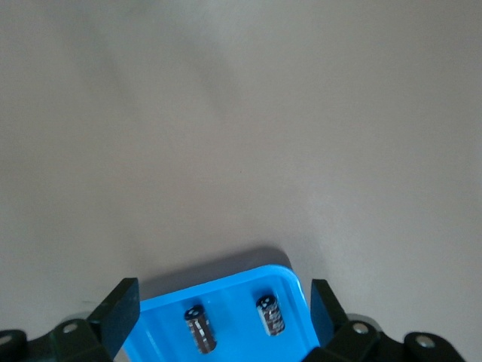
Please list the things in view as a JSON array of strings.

["blue tray", "small dark cylindrical object", "small dark cylindrical object", "black gripper fingers", "plain grey surface"]

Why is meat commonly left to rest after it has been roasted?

Resting allows the juices to redistribute, so that less is lost when the meat is carved.

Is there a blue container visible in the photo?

Yes, there is.

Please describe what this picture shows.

The picture shows a blue tray holding two small dark cylindrical objects on a plain greyish surface, with black gripper fingers at the lower edge.

What left-right shift would put the TCP in line with the capacitors at pixel [199, 329]?

left by 5.1 centimeters

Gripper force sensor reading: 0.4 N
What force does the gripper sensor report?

0.4 N

What forward advance puts the fingertips level with the capacitors at pixel [199, 329]?

22.4 centimeters

